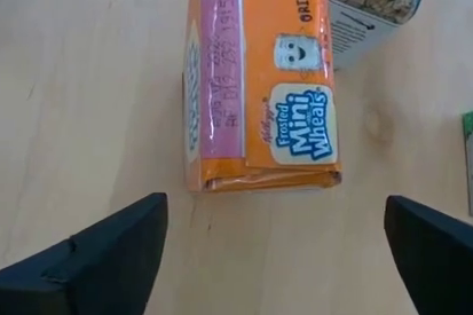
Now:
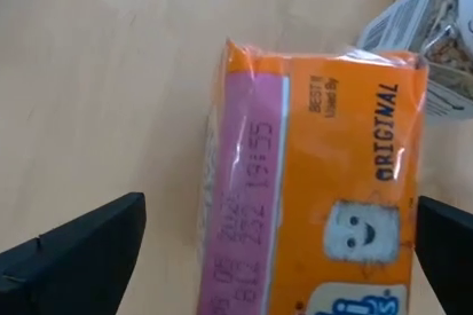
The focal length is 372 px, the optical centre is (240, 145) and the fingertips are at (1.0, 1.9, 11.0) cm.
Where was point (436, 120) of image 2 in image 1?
[360, 46]
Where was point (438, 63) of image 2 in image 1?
out of view
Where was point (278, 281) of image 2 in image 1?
[249, 84]
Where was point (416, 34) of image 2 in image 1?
out of view
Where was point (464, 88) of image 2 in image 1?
[369, 6]
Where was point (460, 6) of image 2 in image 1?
out of view
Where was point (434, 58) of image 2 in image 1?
out of view
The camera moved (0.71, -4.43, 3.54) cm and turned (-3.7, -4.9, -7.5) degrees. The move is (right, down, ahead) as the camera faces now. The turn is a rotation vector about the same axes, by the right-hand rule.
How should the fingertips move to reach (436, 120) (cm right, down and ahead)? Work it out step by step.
Match in image 1: (360, 46)
Lens distortion: small
Corrected for the turn = (360, 46) rotated by (3.7, 4.9, 7.5) degrees = (413, 36)
Parallax in y = 36 − 120 = -84 px
Pixels from centre = 36 − 145 = -109 px
Depth = (focal length × move down − pixels from centre × move ahead) ÷ parallax = (372 × (-4.43) − (-109) × 3.54) ÷ (-84) = (-1647.96 − (-385.86)) ÷ (-84) = -1262.1 ÷ (-84) = 15.0 cm
Right of the camera = (x − centre x) × depth ÷ focal length = (436 − 240) × 15.0 ÷ 372 = 7.9 cm
Down from the camera = (y − centre y) × depth ÷ focal length = (120 − 145) × 15.0 ÷ 372 = -1.0 cm
Offset = (right, down, depth) − fingertips = (7.9, -1.0, 15.0) − (1.0, 1.9, 11.0) = (6.9, -2.9, 4.0) cm
Between the fingers? no
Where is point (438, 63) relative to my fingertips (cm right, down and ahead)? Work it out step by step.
Match in image 1: out of view, so can't triangulate
Estimated depth ≈ 11.4 cm
Right of the camera = (x − centre x) × depth ÷ focal length = (438 − 240) × 11.4 ÷ 372 = 6.1 cm
Down from the camera = (y − centre y) × depth ÷ focal length = (63 − 145) × 11.4 ÷ 372 = -2.5 cm
Offset = (right, down, depth) − fingertips = (6.1, -2.5, 11.4) − (1.0, 1.9, 11.0) = (5.1, -4.4, 0.4) cm
Between the fingers? no
